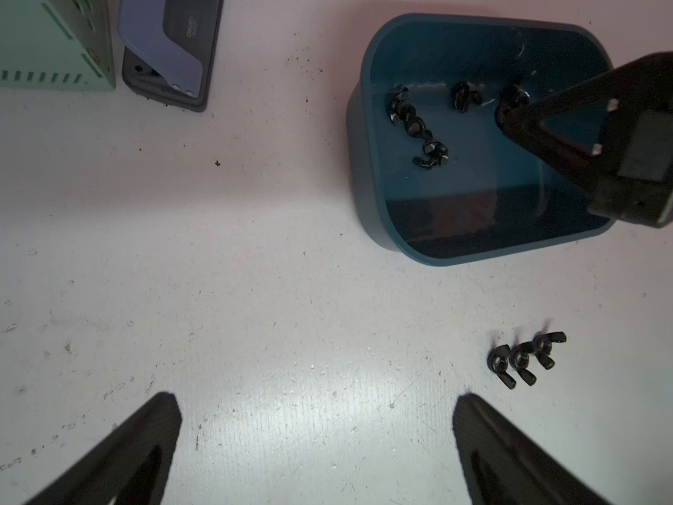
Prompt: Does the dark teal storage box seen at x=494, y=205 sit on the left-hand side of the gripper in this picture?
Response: No

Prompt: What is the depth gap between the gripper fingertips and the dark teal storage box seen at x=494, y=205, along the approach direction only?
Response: Around 218 millimeters

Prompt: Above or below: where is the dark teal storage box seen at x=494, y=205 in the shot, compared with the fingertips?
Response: Above

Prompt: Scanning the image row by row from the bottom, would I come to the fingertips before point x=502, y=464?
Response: No

